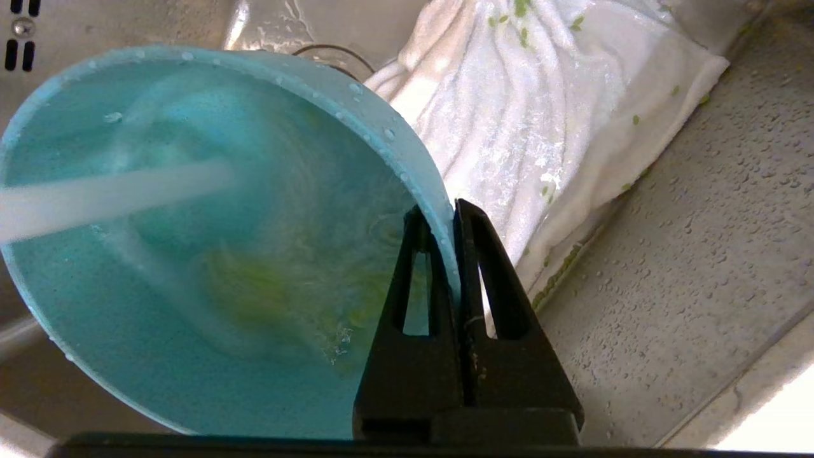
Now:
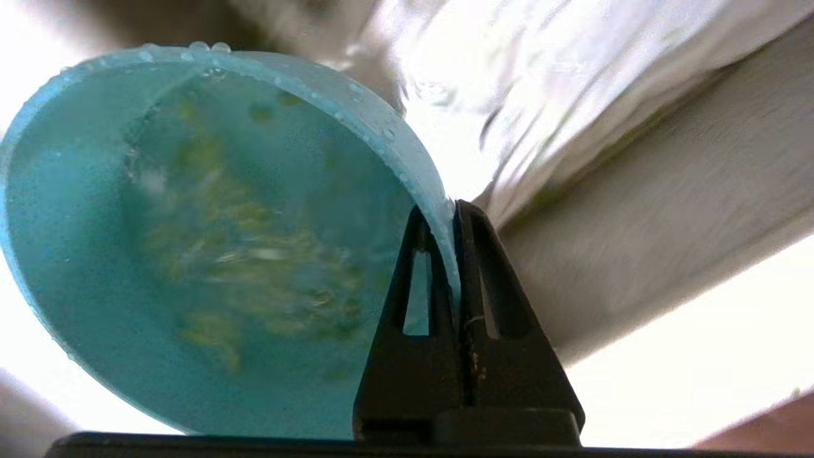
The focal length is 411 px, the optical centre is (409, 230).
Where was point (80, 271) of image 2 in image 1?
moved
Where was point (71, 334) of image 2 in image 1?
on the gripper
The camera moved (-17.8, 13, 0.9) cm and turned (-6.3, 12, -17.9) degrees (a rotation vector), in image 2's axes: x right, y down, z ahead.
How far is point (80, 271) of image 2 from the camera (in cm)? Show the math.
Match in image 1: it moved, so can't triangulate
Depth: about 14.4 cm
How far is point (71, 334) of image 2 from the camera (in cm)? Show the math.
Match in image 1: it moves with the camera, so can't triangulate
Depth: about 13.9 cm
